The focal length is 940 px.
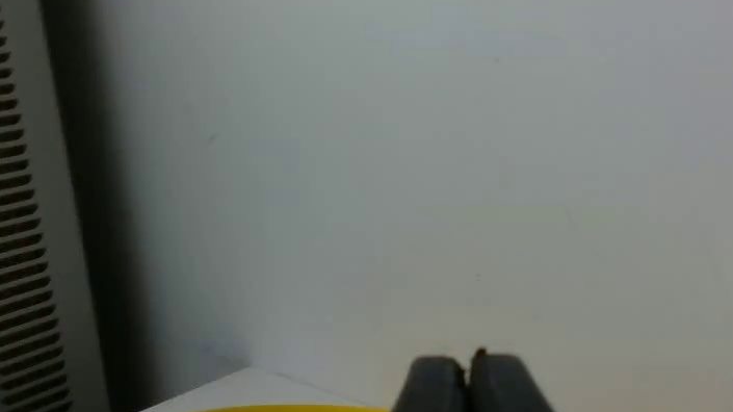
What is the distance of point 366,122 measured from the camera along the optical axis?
33.37 inches

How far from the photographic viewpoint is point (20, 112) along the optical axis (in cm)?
110.0

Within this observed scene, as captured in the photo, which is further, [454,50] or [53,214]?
[53,214]

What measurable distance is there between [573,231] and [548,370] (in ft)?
0.451

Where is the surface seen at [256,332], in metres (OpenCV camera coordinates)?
(-0.123, 0.142, 1.077)

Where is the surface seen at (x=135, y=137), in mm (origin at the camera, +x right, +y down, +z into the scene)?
(-270, -80, 1130)

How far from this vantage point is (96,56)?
1140mm

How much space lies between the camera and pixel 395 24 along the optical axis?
0.787 meters

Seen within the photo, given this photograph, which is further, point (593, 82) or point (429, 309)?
point (429, 309)

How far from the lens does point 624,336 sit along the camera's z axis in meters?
0.727

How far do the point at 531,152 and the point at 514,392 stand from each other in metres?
0.639

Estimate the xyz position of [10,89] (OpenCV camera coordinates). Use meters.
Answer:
(-0.396, -0.130, 1.090)

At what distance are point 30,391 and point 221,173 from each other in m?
0.379

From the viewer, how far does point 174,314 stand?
118.9cm

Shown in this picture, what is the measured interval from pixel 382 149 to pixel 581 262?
21.4 cm

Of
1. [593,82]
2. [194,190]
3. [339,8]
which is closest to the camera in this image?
[593,82]

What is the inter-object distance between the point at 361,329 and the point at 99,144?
0.455 metres

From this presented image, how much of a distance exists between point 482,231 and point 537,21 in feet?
0.631

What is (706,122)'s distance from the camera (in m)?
0.620

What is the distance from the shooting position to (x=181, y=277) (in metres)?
1.154

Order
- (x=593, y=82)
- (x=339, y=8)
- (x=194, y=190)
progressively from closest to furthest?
(x=593, y=82)
(x=339, y=8)
(x=194, y=190)

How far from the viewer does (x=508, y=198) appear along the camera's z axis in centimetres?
76.0
